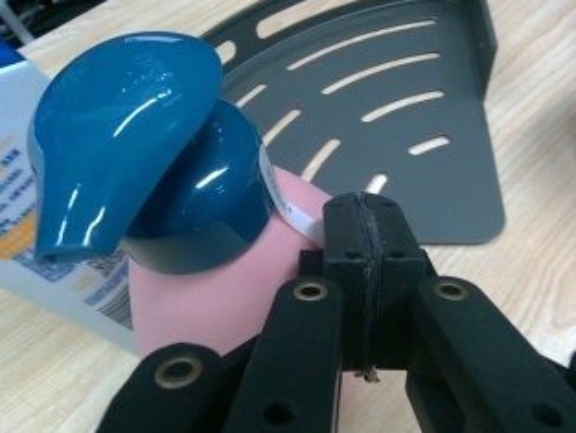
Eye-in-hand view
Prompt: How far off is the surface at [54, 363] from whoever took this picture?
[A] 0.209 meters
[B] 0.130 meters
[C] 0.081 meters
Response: A

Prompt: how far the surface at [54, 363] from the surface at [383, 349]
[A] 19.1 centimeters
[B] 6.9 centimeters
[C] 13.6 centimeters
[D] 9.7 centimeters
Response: A

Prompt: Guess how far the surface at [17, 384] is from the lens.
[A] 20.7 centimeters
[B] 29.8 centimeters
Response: A

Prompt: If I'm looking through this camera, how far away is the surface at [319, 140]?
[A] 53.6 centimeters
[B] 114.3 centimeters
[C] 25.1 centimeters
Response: C

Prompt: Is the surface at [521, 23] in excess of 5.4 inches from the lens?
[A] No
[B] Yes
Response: B

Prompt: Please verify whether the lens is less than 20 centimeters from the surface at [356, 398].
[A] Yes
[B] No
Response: A

